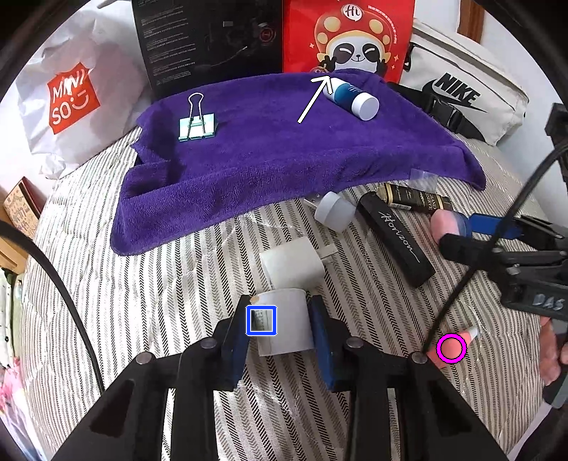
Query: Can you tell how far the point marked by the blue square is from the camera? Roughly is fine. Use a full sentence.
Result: The distance from the camera to the point marked by the blue square comes out to 98 millimeters.
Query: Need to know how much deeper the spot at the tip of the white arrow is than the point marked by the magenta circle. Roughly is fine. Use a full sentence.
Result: From the camera, the spot at the tip of the white arrow is more distant than the point marked by the magenta circle by 153 millimeters.
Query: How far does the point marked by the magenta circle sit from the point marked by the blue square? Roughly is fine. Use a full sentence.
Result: Taking depth into account, the point marked by the blue square and the point marked by the magenta circle are 119 millimeters apart.
